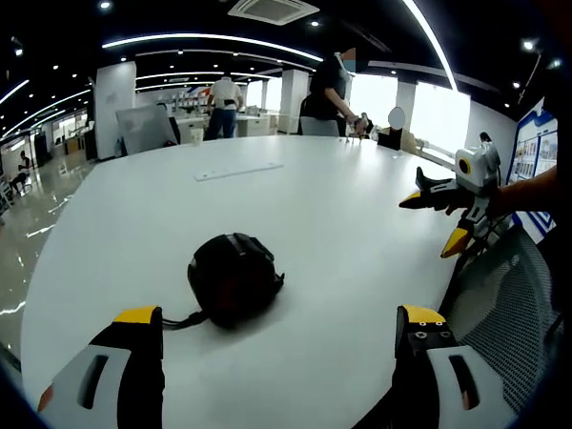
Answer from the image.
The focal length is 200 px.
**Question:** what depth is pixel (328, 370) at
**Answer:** 15.4 centimeters.

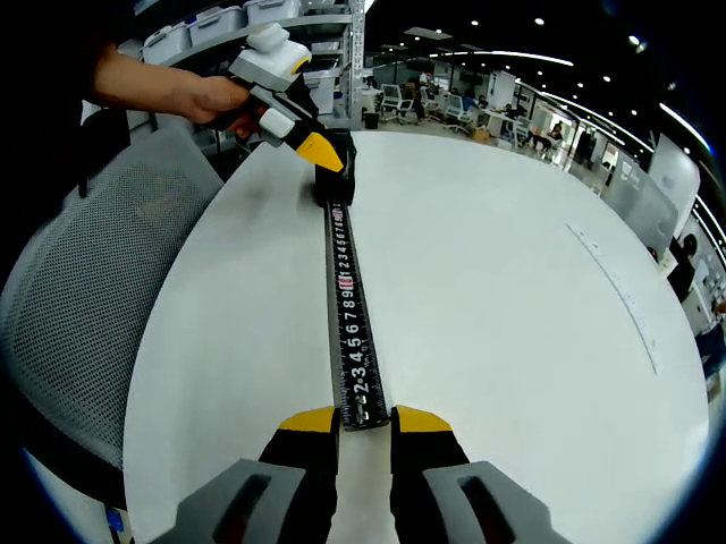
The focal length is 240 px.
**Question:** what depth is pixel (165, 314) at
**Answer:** 15.8 centimeters.

